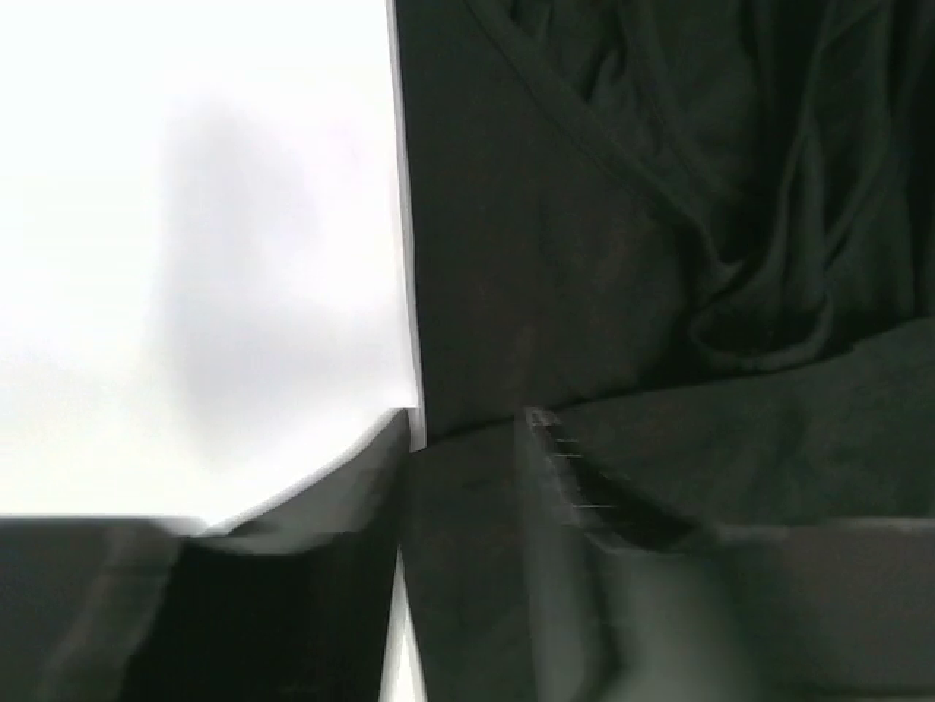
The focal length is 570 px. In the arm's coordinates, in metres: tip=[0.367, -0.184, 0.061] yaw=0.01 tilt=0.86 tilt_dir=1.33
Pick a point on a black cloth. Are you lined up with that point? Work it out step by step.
Black cloth: pixel (674, 193)
Going straight down, the gripper lands at: (419, 396)
Error right in the picture ≈ 0.090 m
Error up in the picture ≈ 0.071 m
Picture right, in the arm's axes = (cos(yaw), sin(yaw)) = (cos(0.01), sin(0.01)) = (1.000, 0.010)
Picture up, in the arm's axes = (-sin(yaw), cos(yaw)) = (-0.010, 1.000)
Move = error right * picture right + error up * picture up = 0.090 * (1.000, 0.010) + 0.071 * (-0.010, 1.000) = (0.089, 0.072) m
Goal = tip + move = (0.367, -0.184) + (0.089, 0.072) = (0.456, -0.112) m
Distance to move = sqrt(0.089^2 + 0.072^2) = 0.114 m
Lined up (within 0.02 m)? 0.114 >= 0.02, so no
